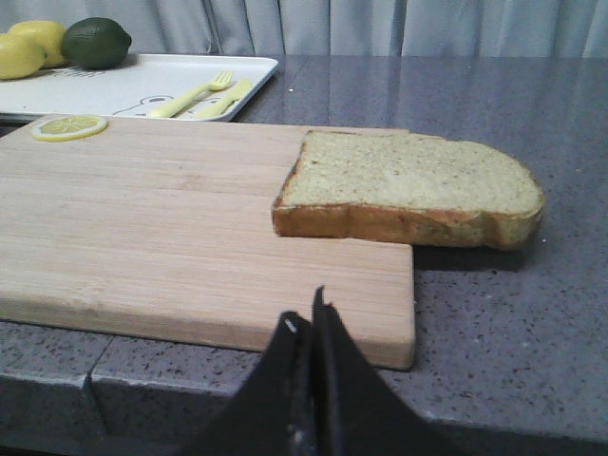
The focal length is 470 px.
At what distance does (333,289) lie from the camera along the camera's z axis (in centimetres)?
21.4

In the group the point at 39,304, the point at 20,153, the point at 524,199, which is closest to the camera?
the point at 39,304

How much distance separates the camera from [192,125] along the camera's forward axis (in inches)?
15.95

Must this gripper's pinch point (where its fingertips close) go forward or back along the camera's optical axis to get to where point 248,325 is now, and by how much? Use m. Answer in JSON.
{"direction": "forward", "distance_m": 0.081}

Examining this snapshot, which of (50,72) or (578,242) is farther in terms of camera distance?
(50,72)

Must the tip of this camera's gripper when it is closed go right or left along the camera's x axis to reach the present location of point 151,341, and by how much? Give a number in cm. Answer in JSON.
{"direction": "left", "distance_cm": 7.0}

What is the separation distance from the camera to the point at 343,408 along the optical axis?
0.239ft

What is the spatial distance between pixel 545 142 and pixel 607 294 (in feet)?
0.69

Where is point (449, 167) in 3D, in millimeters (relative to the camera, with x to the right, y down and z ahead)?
(90, -30, 285)

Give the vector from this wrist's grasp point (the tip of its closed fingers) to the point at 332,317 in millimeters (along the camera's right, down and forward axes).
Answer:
(4, -9, -10)

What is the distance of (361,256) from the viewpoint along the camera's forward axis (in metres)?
0.24

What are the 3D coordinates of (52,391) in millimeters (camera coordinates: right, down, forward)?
(-103, 73, 196)

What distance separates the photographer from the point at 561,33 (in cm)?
66.6

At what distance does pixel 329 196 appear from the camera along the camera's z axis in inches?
9.92

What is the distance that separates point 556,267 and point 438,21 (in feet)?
1.75

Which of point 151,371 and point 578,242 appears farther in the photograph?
point 578,242

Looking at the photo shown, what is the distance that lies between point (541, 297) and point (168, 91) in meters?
0.45

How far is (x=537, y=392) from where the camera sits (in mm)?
181

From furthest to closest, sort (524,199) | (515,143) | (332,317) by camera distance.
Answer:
(515,143), (524,199), (332,317)

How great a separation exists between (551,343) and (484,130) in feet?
0.90

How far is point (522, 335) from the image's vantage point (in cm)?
20.7

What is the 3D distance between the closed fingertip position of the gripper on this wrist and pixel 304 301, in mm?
91

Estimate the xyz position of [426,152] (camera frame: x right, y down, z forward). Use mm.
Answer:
(81, -42, 305)

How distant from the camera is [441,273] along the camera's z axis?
25.0 cm

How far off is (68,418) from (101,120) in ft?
0.92

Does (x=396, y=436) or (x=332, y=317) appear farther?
(x=332, y=317)

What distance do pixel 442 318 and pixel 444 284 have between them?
2.8 centimetres
